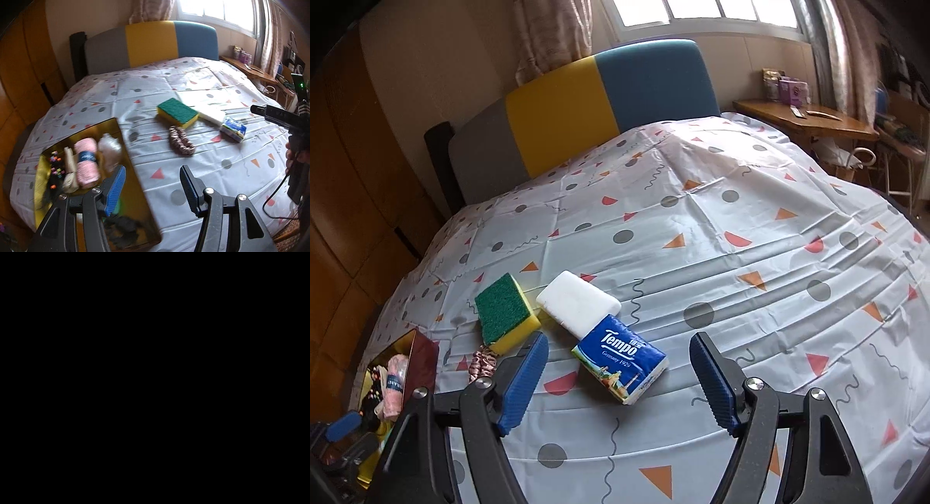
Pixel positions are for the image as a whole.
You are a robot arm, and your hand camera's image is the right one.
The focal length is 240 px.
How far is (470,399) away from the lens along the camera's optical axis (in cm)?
6.1

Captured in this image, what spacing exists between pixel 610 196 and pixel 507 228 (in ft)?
0.810

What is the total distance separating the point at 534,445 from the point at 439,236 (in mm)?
879

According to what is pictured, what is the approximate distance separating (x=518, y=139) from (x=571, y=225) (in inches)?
23.65

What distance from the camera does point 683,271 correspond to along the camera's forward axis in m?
0.266

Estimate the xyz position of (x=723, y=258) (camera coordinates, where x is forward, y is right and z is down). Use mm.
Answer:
(259, 123, -15)

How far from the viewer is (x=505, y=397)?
0.067 m

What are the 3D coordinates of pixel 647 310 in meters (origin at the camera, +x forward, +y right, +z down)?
(0.246, 0.030, 0.042)

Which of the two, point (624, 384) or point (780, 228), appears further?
point (780, 228)

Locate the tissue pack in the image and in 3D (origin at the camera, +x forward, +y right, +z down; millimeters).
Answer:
[620,363], at (188, 2, 76)

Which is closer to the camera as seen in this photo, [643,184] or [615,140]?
[643,184]

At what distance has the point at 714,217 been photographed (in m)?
0.310

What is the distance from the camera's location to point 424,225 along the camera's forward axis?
1073 mm

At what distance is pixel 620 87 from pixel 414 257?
1340mm

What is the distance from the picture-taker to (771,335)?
18.1cm

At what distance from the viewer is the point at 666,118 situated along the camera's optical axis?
68.2cm

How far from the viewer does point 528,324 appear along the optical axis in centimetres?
25.8
